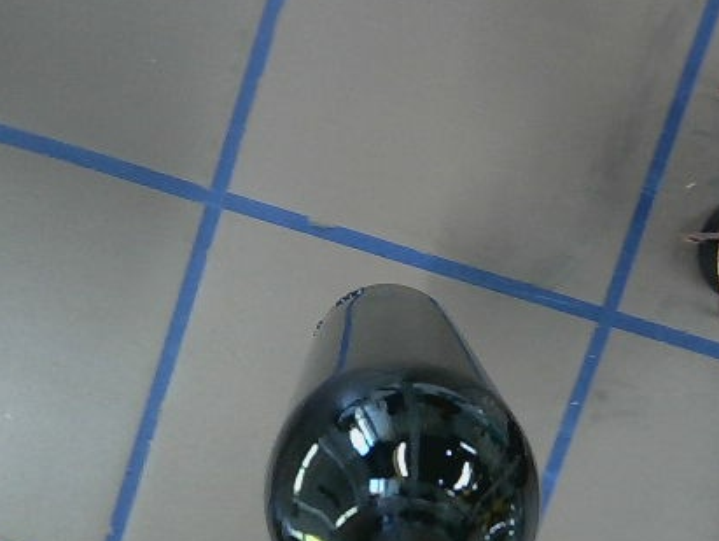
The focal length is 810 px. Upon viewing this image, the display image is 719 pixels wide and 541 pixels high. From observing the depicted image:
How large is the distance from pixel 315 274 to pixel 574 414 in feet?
0.596

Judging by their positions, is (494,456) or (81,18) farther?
(81,18)

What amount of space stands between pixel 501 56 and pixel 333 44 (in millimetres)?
97

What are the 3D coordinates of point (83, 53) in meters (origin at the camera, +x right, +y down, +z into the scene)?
(-0.155, -0.121, 0.460)

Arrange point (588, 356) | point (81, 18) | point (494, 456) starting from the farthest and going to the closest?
point (588, 356) → point (81, 18) → point (494, 456)

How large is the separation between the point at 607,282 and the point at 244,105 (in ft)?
0.788

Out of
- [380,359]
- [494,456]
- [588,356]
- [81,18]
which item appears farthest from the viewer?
[588,356]

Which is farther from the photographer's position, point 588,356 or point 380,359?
point 588,356

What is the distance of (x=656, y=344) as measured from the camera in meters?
0.496

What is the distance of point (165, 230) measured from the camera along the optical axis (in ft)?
1.540

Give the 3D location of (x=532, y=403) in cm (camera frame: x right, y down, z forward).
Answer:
(10.6, 8.2, 49.3)

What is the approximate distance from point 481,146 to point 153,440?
0.857ft

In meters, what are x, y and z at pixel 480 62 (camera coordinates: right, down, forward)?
(0.070, -0.120, 0.477)

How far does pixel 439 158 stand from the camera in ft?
1.570

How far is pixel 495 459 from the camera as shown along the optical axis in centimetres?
20.3

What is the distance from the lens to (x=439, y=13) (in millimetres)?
473

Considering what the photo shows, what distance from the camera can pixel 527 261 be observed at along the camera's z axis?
0.487 meters

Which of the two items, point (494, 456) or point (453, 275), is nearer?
point (494, 456)

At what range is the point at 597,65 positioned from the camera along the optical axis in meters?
0.482

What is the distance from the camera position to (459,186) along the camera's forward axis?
0.481 meters

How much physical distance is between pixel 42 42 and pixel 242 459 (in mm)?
264

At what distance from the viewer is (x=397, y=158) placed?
0.477 meters

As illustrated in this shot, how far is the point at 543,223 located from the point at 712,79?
13.1 centimetres
